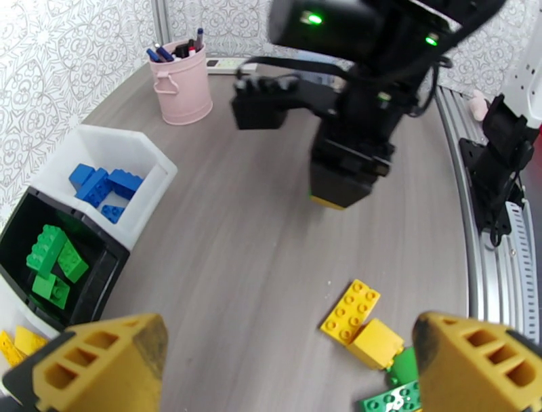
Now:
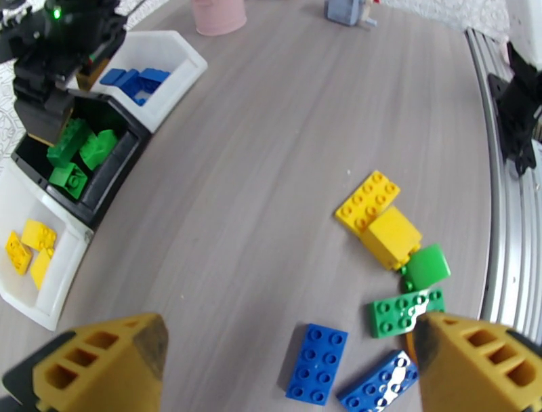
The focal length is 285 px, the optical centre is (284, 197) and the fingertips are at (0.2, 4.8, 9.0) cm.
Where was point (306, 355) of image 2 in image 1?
out of view
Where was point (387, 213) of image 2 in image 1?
[369, 326]
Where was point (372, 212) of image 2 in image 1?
[355, 323]
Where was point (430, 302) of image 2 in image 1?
[415, 392]
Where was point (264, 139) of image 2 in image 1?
[243, 254]
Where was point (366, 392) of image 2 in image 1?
out of view
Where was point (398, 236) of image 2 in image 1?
[381, 345]
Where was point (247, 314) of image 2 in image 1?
out of view
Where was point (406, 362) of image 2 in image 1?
out of view
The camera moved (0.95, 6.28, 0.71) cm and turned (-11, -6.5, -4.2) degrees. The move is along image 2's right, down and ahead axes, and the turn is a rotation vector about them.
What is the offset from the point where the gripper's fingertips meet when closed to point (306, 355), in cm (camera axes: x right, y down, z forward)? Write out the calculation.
Same point in image 1: out of view, so can't triangulate
Depth ~ 18.1 cm
Right of the camera ~ 1.6 cm
Down from the camera ~ 11.5 cm
From the fingertips = (right, down, depth) - fingertips = (1.6, 11.5, 18.1) - (0.2, 4.8, 9.0) = (1.4, 6.7, 9.1) cm
If I closed now, would that point be between the fingertips? no
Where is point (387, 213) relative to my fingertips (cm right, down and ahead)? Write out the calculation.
Same point in image 1: (369, 326)
Lens distortion: too large to triangulate
Depth ~ 22.2 cm
Right of the camera ~ 8.4 cm
Down from the camera ~ 1.4 cm
From the fingertips = (right, down, depth) - fingertips = (8.4, 1.4, 22.2) - (0.2, 4.8, 9.0) = (8.2, -3.4, 13.2) cm
If I closed now, would that point be between the fingertips? no
